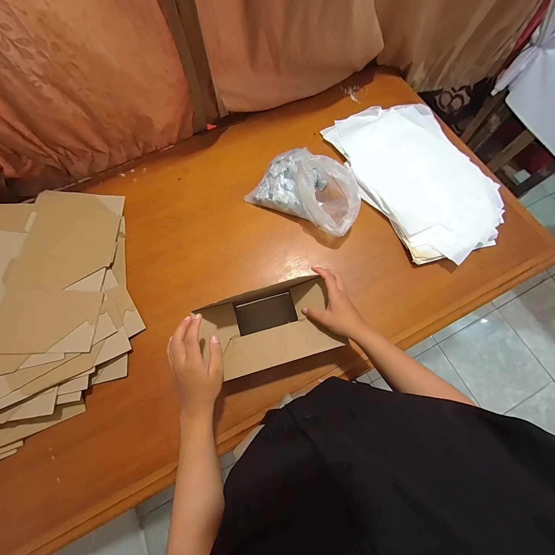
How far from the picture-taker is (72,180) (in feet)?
2.344

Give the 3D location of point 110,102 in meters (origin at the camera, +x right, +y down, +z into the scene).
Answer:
(-0.365, -0.384, 0.535)

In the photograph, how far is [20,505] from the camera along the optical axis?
1.539 feet

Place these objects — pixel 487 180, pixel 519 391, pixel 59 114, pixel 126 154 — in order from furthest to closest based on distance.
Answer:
pixel 519 391 → pixel 126 154 → pixel 487 180 → pixel 59 114

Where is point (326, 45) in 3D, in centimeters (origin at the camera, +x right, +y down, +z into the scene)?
(12.7, -59.7, 62.8)

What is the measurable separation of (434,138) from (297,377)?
0.756 meters

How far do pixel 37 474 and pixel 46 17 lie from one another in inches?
31.66

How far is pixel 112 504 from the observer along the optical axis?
480mm

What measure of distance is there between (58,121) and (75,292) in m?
0.391

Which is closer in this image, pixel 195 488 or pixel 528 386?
pixel 195 488

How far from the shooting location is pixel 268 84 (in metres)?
0.695

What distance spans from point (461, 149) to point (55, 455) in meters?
1.220

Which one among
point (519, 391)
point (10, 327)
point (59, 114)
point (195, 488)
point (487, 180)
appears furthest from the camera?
point (519, 391)

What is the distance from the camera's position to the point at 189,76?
562 millimetres

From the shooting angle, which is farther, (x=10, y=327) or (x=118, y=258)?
(x=118, y=258)

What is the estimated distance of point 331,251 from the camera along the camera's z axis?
611 millimetres

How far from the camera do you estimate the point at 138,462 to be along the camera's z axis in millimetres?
497

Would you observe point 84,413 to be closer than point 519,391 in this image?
Yes

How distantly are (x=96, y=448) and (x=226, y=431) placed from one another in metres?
0.267

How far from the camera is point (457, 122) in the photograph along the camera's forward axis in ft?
5.116

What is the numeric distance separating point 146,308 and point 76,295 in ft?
0.485

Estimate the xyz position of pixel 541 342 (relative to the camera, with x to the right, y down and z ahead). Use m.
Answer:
(1.381, 0.340, 1.274)

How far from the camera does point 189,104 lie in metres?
0.633
